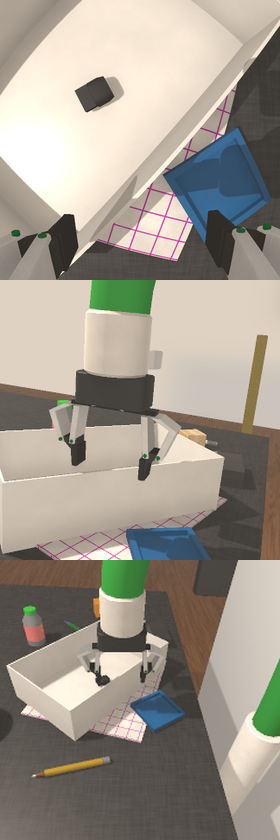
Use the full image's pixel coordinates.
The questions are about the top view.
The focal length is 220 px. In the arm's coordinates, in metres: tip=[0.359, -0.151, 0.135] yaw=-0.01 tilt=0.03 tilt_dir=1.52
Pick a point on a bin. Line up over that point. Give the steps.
Bin: at (31, 122)
Going straight down, the gripper lands at: (140, 190)
Error right in the picture ≈ -0.111 m
Error up in the picture ≈ 0.072 m
Picture right, in the arm's axes = (cos(yaw), sin(yaw)) = (cos(-0.01), sin(-0.01)) = (1.000, -0.010)
Picture up, in the arm's axes = (-sin(yaw), cos(yaw)) = (0.010, 1.000)
Move = error right * picture right + error up * picture up = -0.111 * (1.000, -0.010) + 0.072 * (0.010, 1.000) = (-0.110, 0.073) m
New position = tip + move = (0.359, -0.151) + (-0.110, 0.073) = (0.249, -0.078) m
Length of the move = sqrt((-0.110)^2 + 0.073^2) = 0.132 m
Lined up to begin with (within 0.02 m)? 0.132 >= 0.02, so no
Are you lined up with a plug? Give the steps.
Plug: at (94, 94)
Going straight down, the gripper lands at: (140, 190)
Error right in the picture ≈ -0.038 m
Error up in the picture ≈ 0.093 m
Picture right, in the arm's axes = (cos(yaw), sin(yaw)) = (cos(-0.01), sin(-0.01)) = (1.000, -0.010)
Picture up, in the arm's axes = (-sin(yaw), cos(yaw)) = (0.010, 1.000)
Move = error right * picture right + error up * picture up = -0.038 * (1.000, -0.010) + 0.093 * (0.010, 1.000) = (-0.037, 0.093) m
New position = tip + move = (0.359, -0.151) + (-0.037, 0.093) = (0.322, -0.058) m
Length of the move = sqrt((-0.037)^2 + 0.093^2) = 0.100 m
Lined up (within 0.02 m)? 0.100 >= 0.02, so no
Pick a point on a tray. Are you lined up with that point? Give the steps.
Tray: at (219, 182)
Going straight down, the gripper lands at: (140, 190)
Error right in the picture ≈ 0.081 m
Error up in the picture ≈ 0.005 m
Picture right, in the arm's axes = (cos(yaw), sin(yaw)) = (cos(-0.01), sin(-0.01)) = (1.000, -0.010)
Picture up, in the arm's axes = (-sin(yaw), cos(yaw)) = (0.010, 1.000)
Move = error right * picture right + error up * picture up = 0.081 * (1.000, -0.010) + 0.005 * (0.010, 1.000) = (0.081, 0.004) m
New position = tip + move = (0.359, -0.151) + (0.081, 0.004) = (0.440, -0.147) m
Length of the move = sqrt(0.081^2 + 0.004^2) = 0.081 m
Lined up (within 0.02 m)? 0.081 >= 0.02, so no
